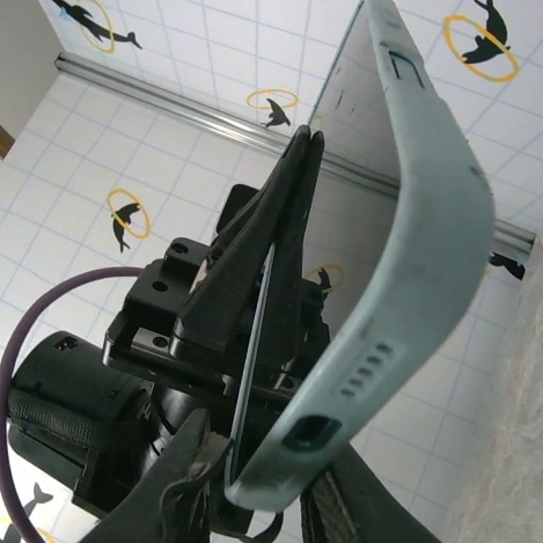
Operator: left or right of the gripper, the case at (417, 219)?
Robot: right
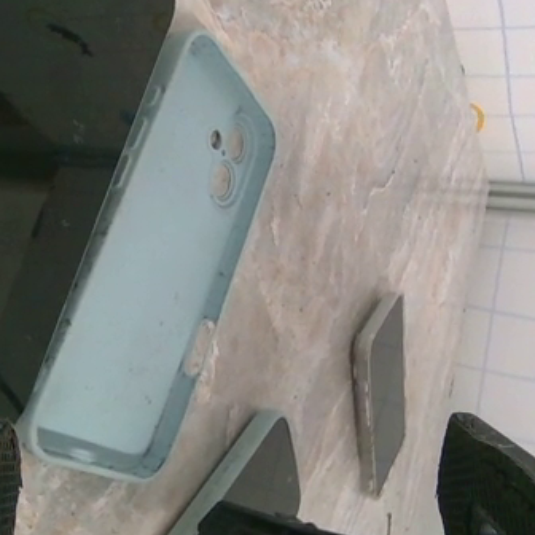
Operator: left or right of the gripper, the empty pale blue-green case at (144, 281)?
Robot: left
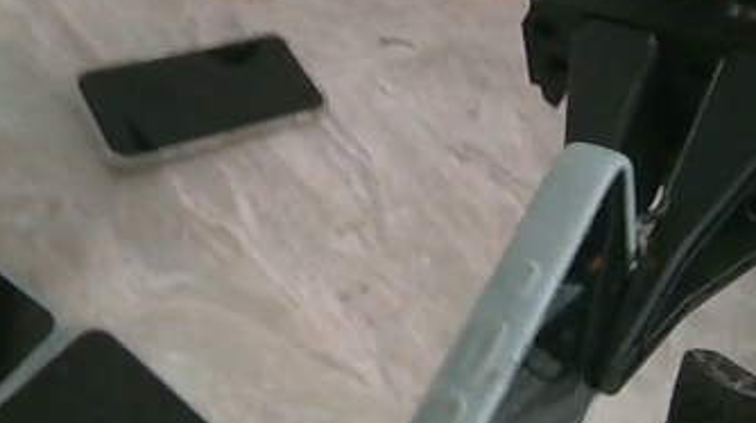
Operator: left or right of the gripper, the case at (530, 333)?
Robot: right
